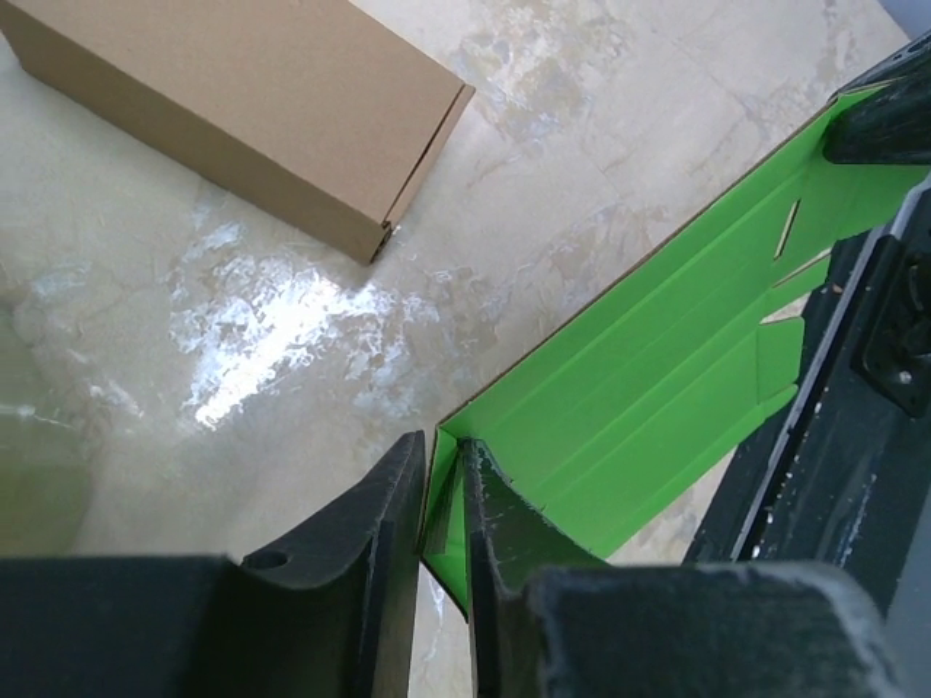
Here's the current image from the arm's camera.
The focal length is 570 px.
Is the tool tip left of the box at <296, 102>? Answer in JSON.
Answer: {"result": false}
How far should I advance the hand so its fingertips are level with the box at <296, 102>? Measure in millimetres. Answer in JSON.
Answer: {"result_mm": 163}
